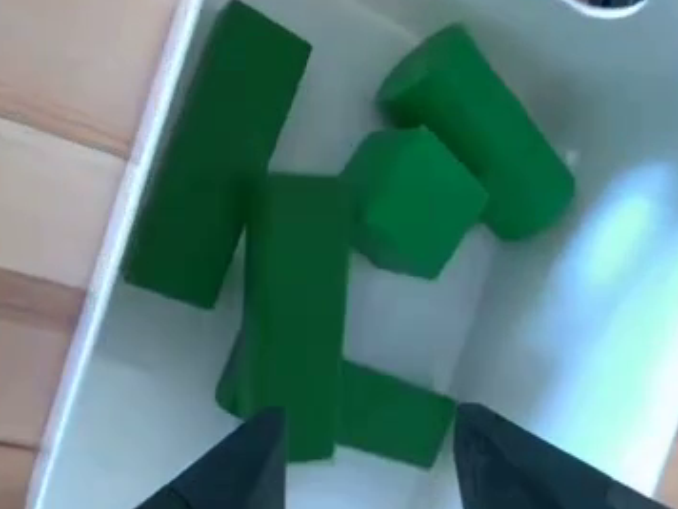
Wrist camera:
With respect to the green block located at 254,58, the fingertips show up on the right side of the frame.
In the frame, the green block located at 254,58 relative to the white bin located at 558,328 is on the left.
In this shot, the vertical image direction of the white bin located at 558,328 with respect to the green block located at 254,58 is down.
